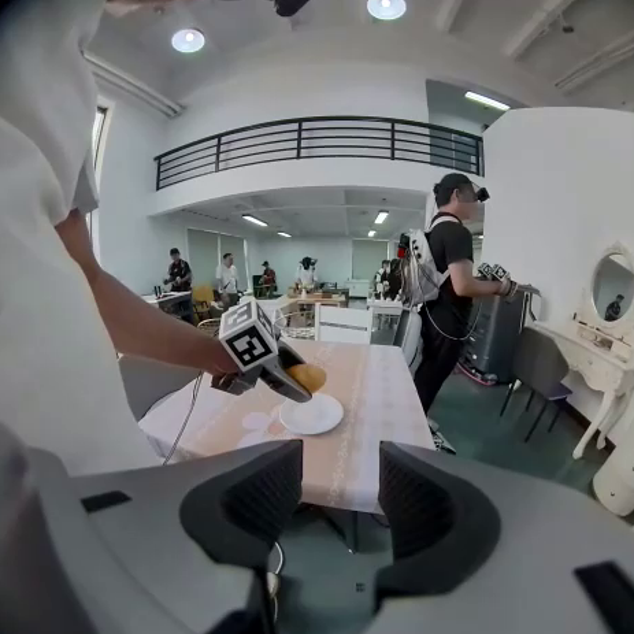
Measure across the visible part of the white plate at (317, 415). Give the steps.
Actual size ≈ 14.2 cm
Edges: (282, 422), (341, 408)
Apparent size = √((341 - 282)² + (422 - 408)²) = 61 px
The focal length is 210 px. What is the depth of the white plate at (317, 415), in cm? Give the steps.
Distance = focal length · actual size / apparent size = 210 · 14.2 / 61 = 48.9 cm
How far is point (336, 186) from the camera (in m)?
2.86
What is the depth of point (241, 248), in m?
5.16
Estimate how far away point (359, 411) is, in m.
0.50
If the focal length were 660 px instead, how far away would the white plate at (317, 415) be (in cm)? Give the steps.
Distance = focal length · actual size / apparent size = 660 · 14.2 / 61 = 153.6 cm
